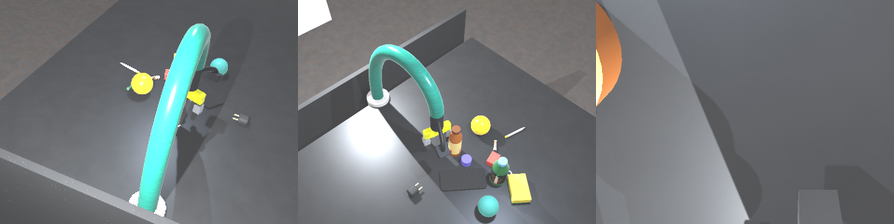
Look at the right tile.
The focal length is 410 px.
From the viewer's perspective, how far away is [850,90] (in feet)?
0.434

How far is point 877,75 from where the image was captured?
0.129 metres

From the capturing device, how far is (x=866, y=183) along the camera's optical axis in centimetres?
14.9

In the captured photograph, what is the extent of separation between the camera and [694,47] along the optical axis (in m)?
0.131

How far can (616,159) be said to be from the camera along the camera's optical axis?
155 mm

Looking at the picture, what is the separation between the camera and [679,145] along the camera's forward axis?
5.87 inches

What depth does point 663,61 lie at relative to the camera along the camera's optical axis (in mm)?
135

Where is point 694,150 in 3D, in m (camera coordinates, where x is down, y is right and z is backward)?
(0.014, -0.018, -0.150)

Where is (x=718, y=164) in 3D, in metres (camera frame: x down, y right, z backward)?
(0.019, -0.009, -0.151)

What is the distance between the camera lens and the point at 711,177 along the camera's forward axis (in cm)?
15.4

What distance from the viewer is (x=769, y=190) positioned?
15.5cm

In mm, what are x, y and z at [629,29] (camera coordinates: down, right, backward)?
(-25, -35, -131)
